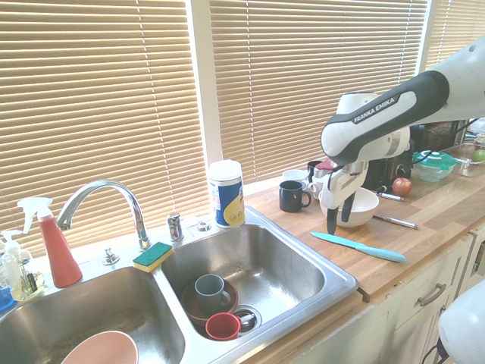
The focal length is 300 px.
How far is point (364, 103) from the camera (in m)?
0.632
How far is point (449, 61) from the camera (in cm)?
41.1
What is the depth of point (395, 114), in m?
0.459
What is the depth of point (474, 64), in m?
0.384
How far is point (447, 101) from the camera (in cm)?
40.8
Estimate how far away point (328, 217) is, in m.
0.750
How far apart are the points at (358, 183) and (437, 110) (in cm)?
38.0
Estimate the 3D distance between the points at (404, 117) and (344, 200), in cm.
39.6
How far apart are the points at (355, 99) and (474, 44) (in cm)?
25.5
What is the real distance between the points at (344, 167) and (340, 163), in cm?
12.1
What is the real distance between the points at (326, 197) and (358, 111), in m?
0.229
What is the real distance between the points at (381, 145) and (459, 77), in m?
0.189
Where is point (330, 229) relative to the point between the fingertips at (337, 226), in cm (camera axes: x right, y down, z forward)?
-3.2, 0.2, -4.0
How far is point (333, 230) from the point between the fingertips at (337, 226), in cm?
5.2
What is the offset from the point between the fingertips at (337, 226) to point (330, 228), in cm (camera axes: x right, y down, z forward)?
-3.2, 0.0, -4.1
